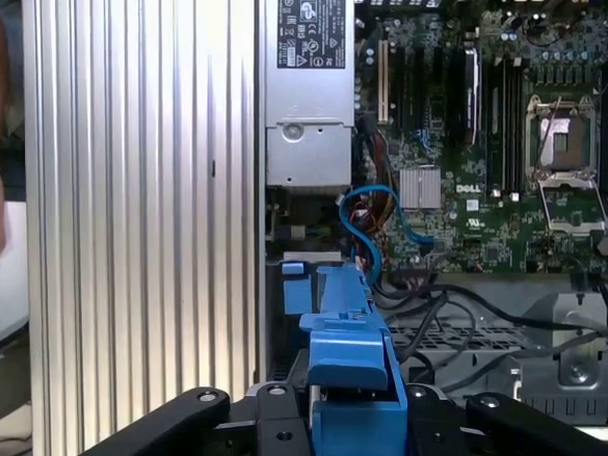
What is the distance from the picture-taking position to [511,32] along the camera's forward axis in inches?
17.70

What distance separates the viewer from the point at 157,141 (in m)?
0.466

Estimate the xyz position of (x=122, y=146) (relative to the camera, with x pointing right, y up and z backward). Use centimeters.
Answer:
(-20.4, 9.1, -46.4)

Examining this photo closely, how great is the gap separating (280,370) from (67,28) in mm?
445

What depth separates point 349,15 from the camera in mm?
308

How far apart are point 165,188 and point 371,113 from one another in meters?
0.242

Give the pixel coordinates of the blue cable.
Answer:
(346, 216)

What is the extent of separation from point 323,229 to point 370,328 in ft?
0.895

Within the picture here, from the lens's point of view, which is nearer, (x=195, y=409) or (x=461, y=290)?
(x=195, y=409)

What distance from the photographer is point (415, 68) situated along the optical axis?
0.453 metres

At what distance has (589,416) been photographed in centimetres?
37.2

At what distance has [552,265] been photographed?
45.5 cm

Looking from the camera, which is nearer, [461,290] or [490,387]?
[490,387]

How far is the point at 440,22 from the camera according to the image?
452 mm

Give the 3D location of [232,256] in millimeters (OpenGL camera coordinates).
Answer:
(-81, -32, -465)

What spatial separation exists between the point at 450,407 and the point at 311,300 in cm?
21.7

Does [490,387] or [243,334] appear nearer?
[490,387]

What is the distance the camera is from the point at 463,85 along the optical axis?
0.391 meters
